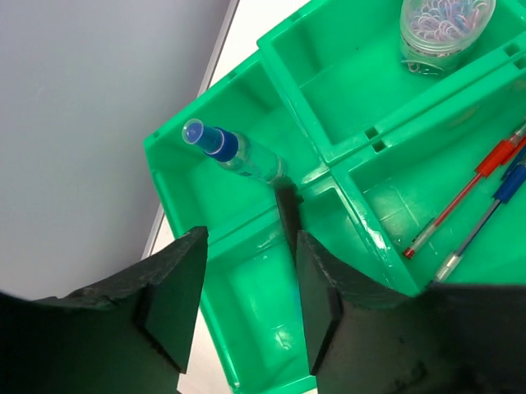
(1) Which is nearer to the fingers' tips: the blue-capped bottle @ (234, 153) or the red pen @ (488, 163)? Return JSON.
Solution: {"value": "blue-capped bottle"}
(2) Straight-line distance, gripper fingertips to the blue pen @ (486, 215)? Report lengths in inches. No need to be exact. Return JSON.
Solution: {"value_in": 8}
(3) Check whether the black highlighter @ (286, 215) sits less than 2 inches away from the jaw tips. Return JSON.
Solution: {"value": false}
